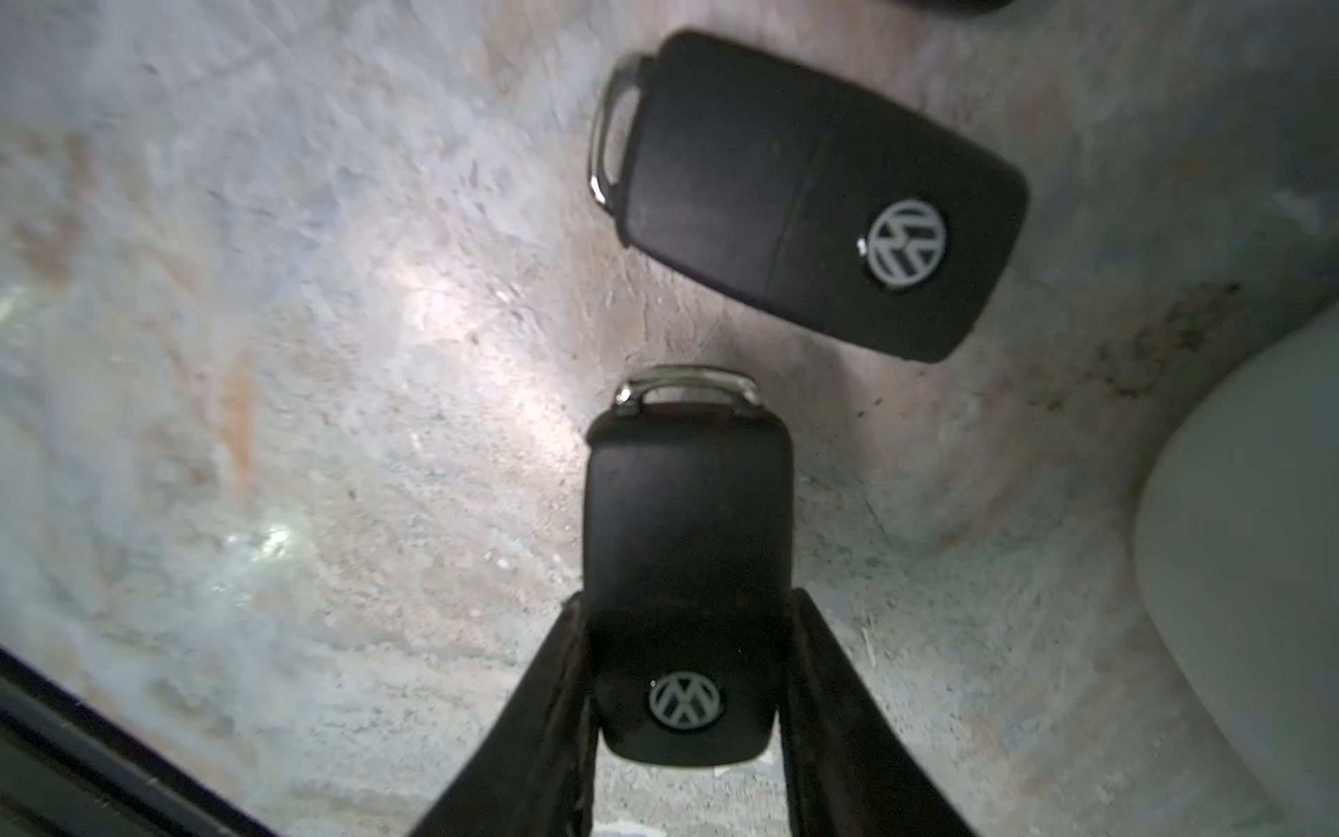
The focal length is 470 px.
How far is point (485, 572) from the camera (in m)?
0.106
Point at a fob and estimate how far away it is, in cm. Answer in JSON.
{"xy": [788, 187], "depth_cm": 7.4}
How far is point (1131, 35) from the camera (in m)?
0.083
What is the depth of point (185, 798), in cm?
12.0
